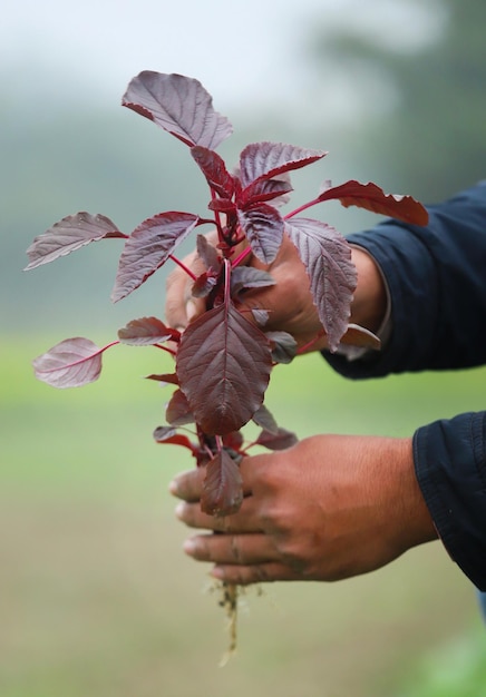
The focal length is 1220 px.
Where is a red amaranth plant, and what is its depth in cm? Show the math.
Pixel: (223, 330)
Edges: (201, 85), (232, 610)
Span in pixels = √((232 − 201)² + (610 − 85)²) = 526 px
Physical span ≈ 32.8 cm
Depth = focal length × physical span ÷ span in pixels = 1220 × 32.8 ÷ 526 = 76.1 cm
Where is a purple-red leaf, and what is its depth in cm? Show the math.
Pixel: (326, 273)
Edges: (310, 218), (336, 349)
Span in pixels = √((336 − 310)² + (349 − 218)²) = 134 px
Physical span ≈ 7.8 cm
Depth = focal length × physical span ÷ span in pixels = 1220 × 7.8 ÷ 134 = 71.0 cm
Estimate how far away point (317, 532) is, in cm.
84.9
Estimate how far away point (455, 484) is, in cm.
80.9
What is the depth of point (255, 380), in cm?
72.7
